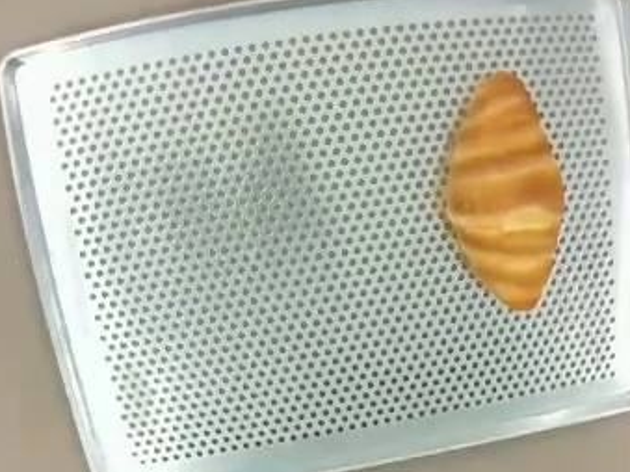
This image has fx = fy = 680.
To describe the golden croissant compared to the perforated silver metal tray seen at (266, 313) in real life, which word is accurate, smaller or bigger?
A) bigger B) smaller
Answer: B) smaller
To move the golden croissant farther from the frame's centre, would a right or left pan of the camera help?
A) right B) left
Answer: B) left
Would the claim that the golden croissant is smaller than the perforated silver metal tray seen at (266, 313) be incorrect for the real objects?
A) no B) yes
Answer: A) no
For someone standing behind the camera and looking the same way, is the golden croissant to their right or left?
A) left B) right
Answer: B) right
